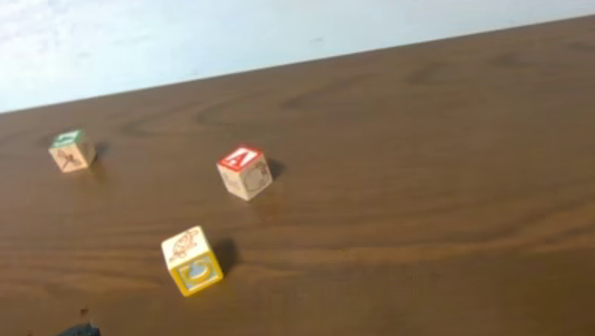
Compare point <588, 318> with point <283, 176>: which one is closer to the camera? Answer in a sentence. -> Of point <588, 318> and point <283, 176>, the one in front from the camera's view is point <588, 318>.
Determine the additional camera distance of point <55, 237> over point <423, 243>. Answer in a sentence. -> Compared with point <423, 243>, point <55, 237> is farther from the lens by 4.7 in.
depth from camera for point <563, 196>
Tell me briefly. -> The z-distance from the camera to point <563, 196> is 13.1 in.
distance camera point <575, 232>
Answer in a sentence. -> As far as I can tell, point <575, 232> is 12.0 in from the camera.
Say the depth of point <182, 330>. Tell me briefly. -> The camera sees point <182, 330> at a depth of 13.0 in.
